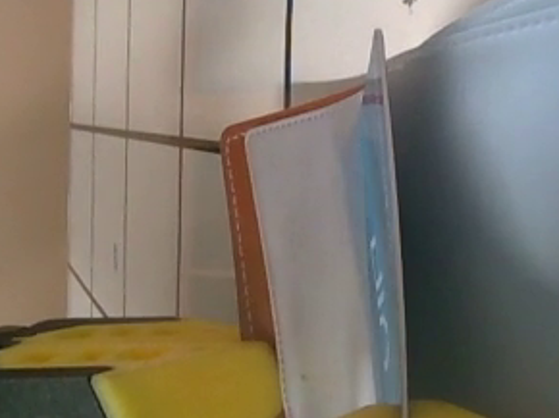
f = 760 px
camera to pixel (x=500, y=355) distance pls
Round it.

10 centimeters, roughly.

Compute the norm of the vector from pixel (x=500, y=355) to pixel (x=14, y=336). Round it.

About 14 centimeters, straight-line.

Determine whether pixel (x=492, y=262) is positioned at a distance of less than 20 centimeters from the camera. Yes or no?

yes

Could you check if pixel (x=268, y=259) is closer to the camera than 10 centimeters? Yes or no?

no

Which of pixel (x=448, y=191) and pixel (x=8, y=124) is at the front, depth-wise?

Pixel (x=448, y=191) is closest.

